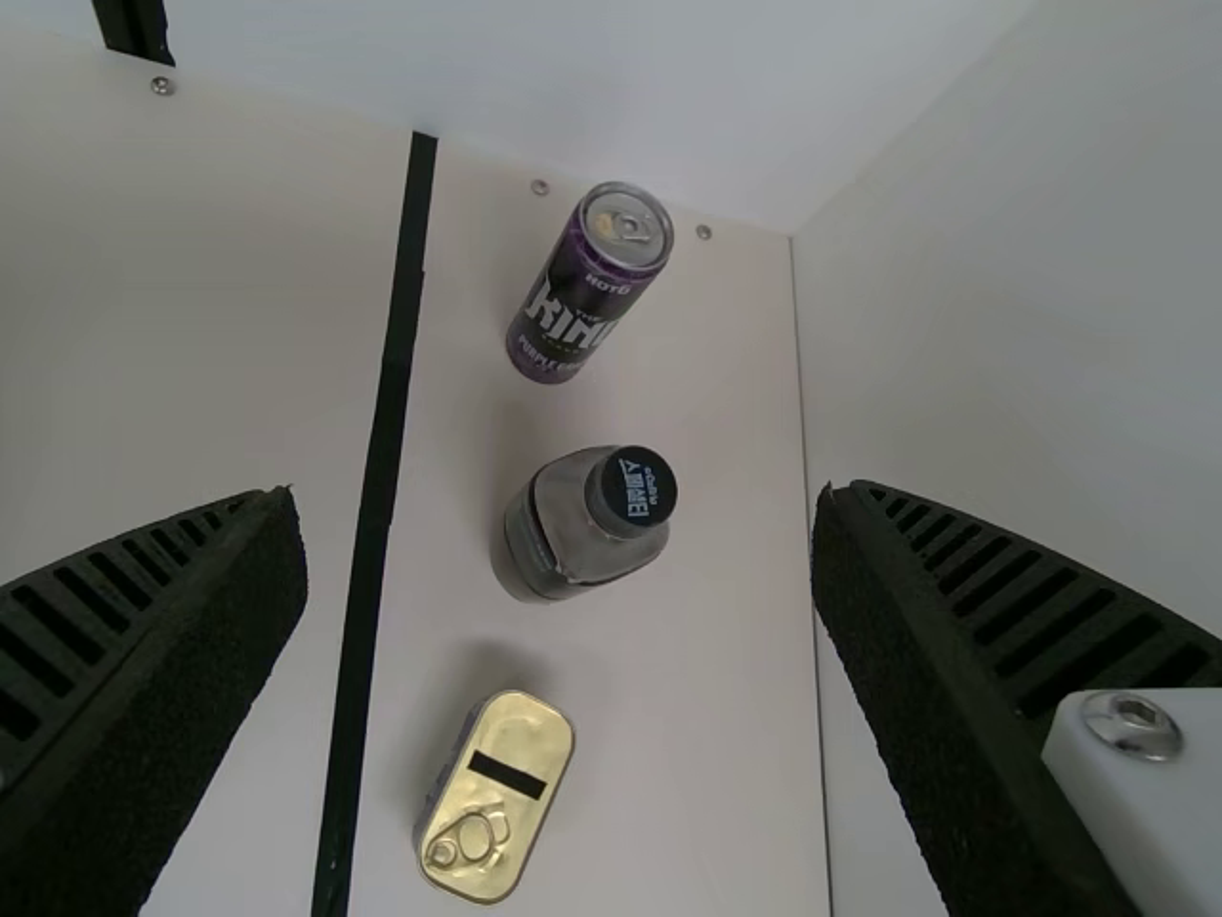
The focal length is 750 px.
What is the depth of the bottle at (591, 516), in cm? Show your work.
Actual size ≈ 6.4 cm
Edge pixels: (568, 455), (615, 578)
Size in the image = sqrt((615 - 568)^2 + (578 - 455)^2) = 132 px
Distance from the camera = focal length * actual size / size in the image = 750 * 6.4 / 132 = 36.4 cm
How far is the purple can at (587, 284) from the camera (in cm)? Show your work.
Actual size ≈ 5.2 cm
Edge pixels: (550, 254), (623, 313)
Size in the image = sqrt((623 - 550)^2 + (313 - 254)^2) = 94 px
Distance from the camera = focal length * actual size / size in the image = 750 * 5.2 / 94 = 41.5 cm
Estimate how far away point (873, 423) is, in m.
0.523
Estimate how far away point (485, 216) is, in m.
0.545
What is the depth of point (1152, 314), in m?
0.347
